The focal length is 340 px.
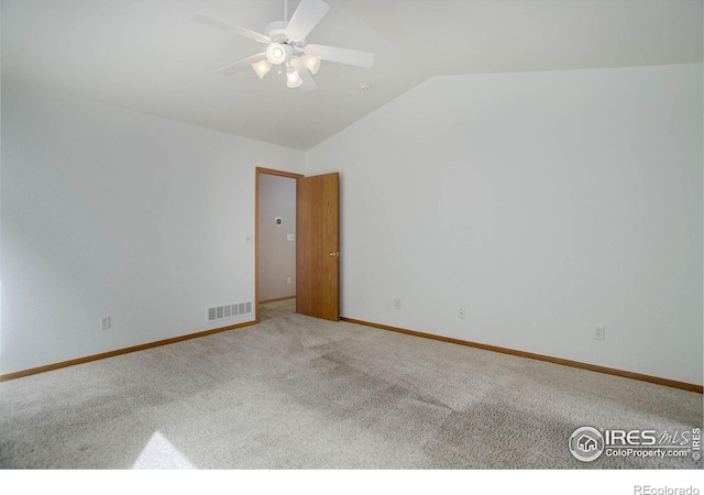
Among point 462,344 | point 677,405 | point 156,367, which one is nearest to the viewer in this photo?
point 677,405

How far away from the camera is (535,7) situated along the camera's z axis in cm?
226

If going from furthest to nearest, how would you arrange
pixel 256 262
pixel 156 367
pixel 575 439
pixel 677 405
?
pixel 256 262 > pixel 156 367 > pixel 677 405 > pixel 575 439

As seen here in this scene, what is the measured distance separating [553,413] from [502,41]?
2814 millimetres

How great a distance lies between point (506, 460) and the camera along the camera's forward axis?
1776 mm

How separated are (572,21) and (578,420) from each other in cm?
267

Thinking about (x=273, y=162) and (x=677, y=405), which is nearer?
(x=677, y=405)

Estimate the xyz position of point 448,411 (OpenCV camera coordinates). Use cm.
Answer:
(64, 110, 228)

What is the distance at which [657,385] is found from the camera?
269cm

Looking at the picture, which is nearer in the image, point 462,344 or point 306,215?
point 462,344

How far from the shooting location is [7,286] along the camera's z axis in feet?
9.07

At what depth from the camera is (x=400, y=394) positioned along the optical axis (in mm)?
2535

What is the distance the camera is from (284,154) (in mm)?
4914

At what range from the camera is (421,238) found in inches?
156

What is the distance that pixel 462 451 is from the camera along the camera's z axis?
1849 millimetres

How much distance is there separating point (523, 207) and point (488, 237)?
428 millimetres

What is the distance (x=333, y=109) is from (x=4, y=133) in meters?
2.99

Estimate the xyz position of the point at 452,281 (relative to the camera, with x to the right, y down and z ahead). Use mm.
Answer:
(1111, 370, 3752)

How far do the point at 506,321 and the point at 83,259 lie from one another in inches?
162

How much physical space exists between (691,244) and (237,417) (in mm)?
3544

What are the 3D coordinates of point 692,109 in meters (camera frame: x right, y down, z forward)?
(2.59, -1.05, 2.58)

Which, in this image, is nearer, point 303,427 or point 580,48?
point 303,427

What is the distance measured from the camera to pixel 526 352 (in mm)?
3311
